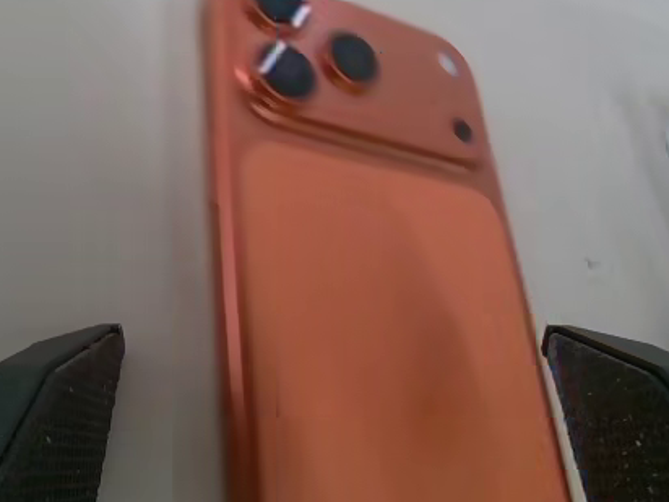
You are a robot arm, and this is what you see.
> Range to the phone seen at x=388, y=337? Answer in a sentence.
The depth of the phone seen at x=388, y=337 is 12.2 cm.
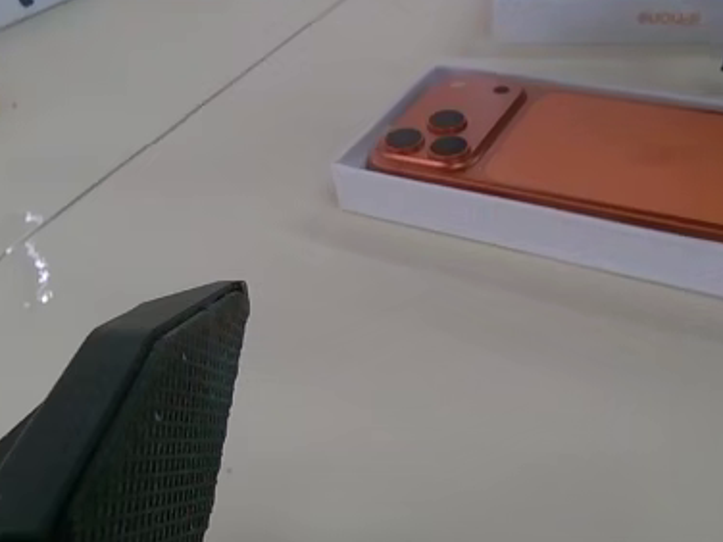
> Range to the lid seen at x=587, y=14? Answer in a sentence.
The depth of the lid seen at x=587, y=14 is 35.9 cm.
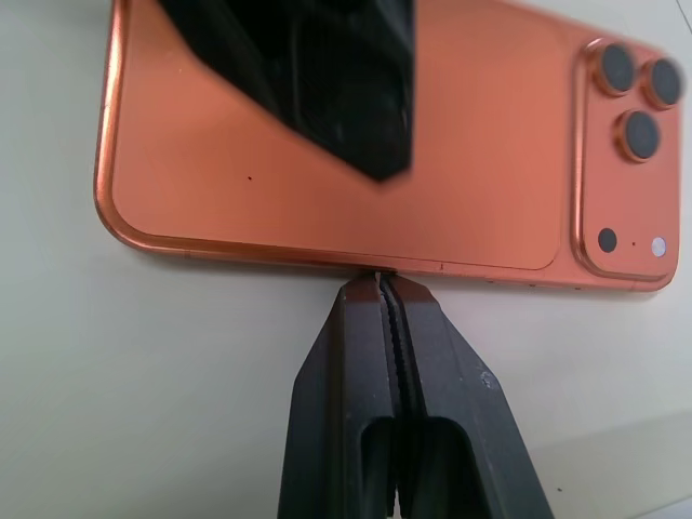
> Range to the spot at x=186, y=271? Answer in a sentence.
The depth of the spot at x=186, y=271 is 9.3 cm.
